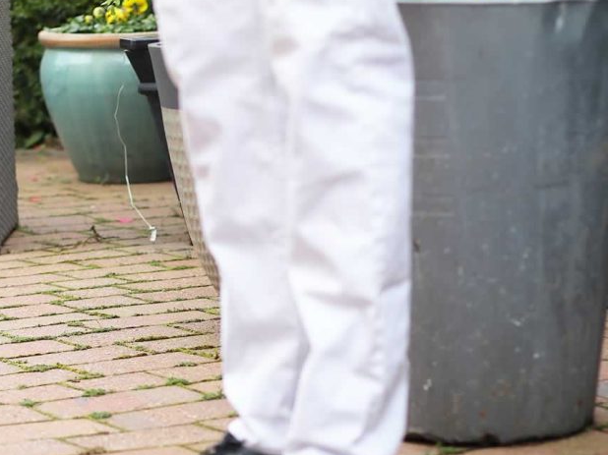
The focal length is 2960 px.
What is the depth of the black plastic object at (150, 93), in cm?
733.0
